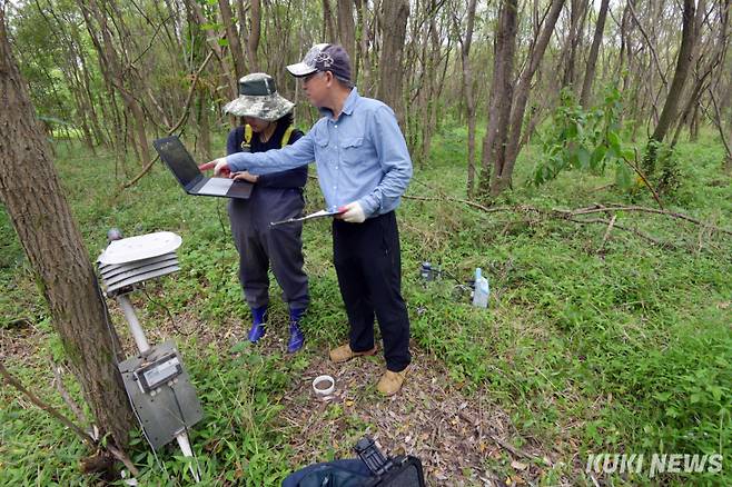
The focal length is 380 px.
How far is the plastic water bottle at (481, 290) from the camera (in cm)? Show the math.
Edge pixels: (480, 268), (476, 306)
Physical size ≈ 30.7 cm
Apparent size = √((480 − 476)² + (306 − 268)²) = 38 px
Distance from the camera = focal length × physical size ÷ apparent size = 380 × 30.7 ÷ 38 = 307.0 cm
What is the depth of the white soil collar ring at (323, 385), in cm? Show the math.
Edge pixels: (311, 385), (335, 385)
Physical size ≈ 14.7 cm
Apparent size = 335 − 311 = 24 px
Distance from the camera = focal length × physical size ÷ apparent size = 380 × 14.7 ÷ 24 = 232.8 cm
